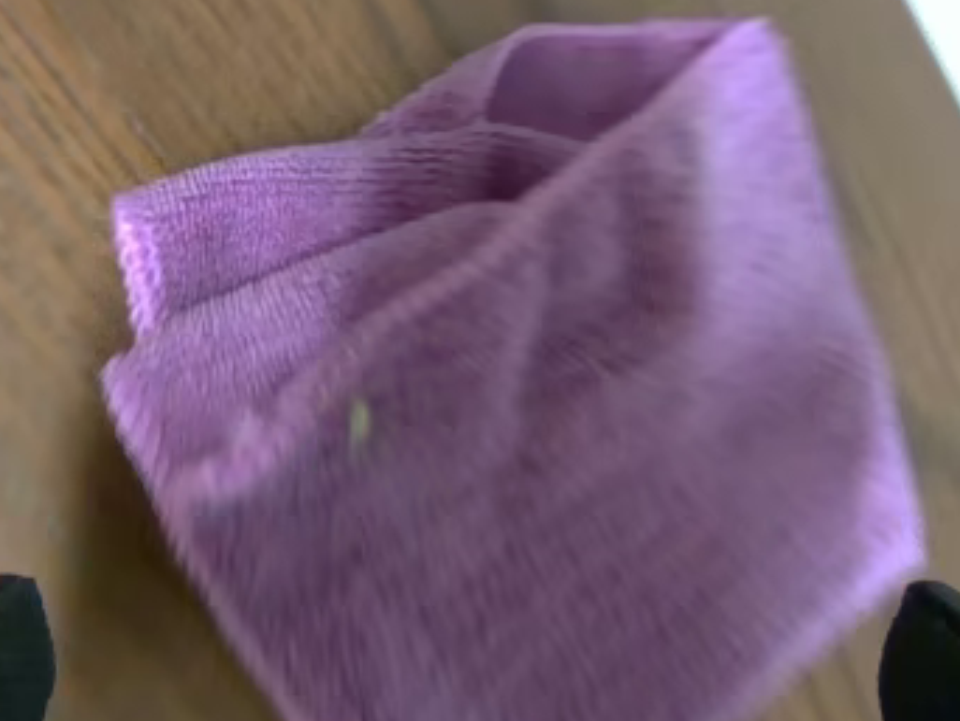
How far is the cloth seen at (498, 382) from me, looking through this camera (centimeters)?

13.3 centimeters

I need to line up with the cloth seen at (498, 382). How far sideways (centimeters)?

0.6 centimeters to the right

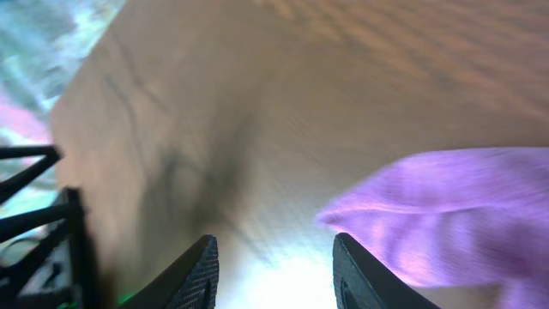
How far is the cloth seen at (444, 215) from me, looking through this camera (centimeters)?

16.6 centimeters

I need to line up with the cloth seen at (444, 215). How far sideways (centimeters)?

10.4 centimeters to the right

